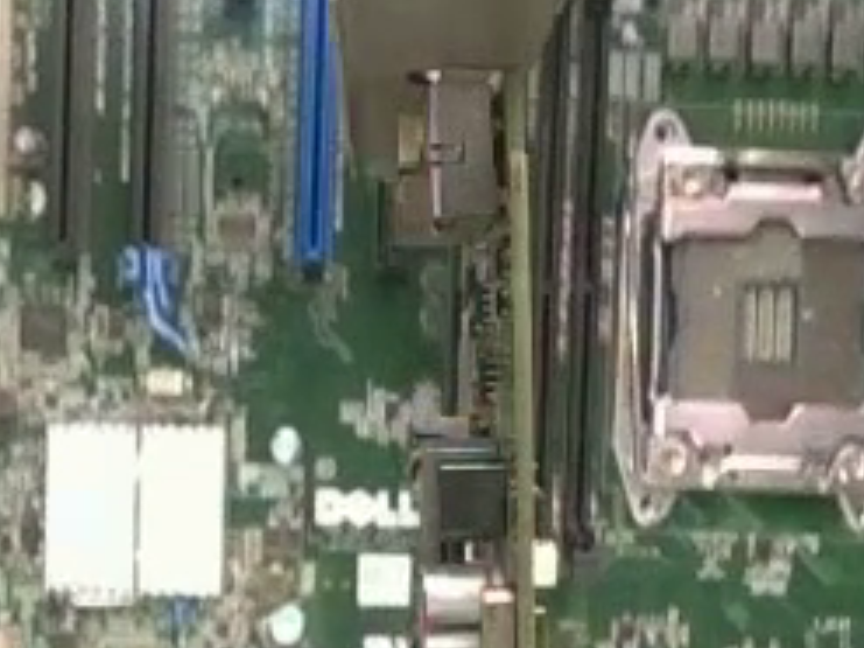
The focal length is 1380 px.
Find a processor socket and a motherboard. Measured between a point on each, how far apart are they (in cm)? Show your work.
Processor socket: pixel (771, 316), depth ≈ 34.8 cm
Motherboard: pixel (823, 138), depth ≈ 34.7 cm
Offset across the image ≈ 4.7 cm
Depth offset = 34.8 − 34.7 = 0.1 cm
Distance = √(offset across the image² + depth offset²) = √(4.7² + 0.1²) = 4.7 cm
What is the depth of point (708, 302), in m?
0.347
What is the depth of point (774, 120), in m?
0.346
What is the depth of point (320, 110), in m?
0.337
